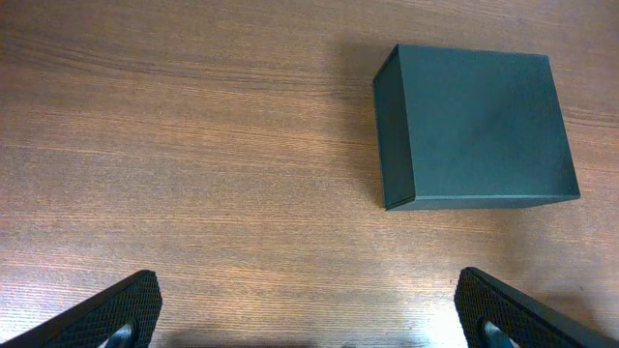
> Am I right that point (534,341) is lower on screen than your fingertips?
Yes.
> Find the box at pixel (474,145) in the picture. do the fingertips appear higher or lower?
In the picture, the fingertips appear lower than the box at pixel (474,145).
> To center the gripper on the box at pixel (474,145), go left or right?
I'd say right.
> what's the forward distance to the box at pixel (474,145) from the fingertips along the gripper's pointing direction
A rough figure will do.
Around 10 in to go.
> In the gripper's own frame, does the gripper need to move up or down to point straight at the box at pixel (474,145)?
The gripper should go down.
